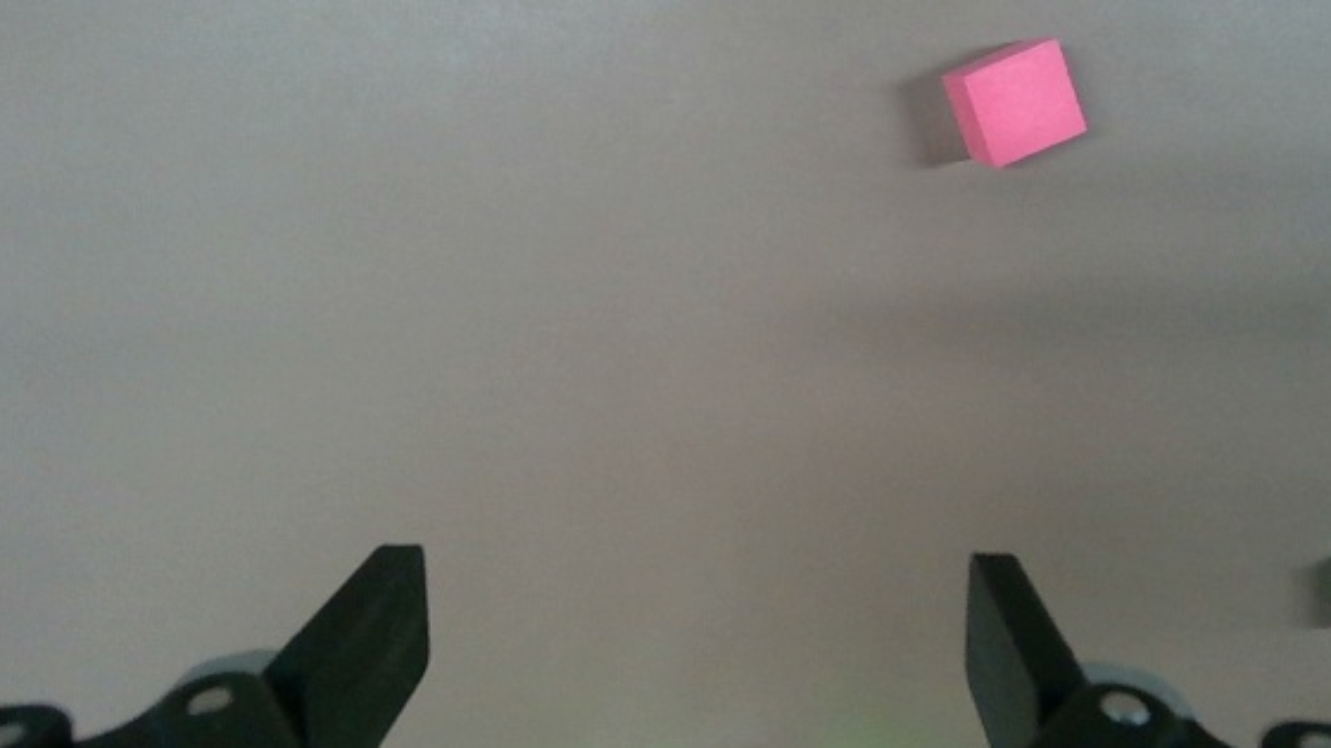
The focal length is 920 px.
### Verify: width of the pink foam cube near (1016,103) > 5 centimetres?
yep

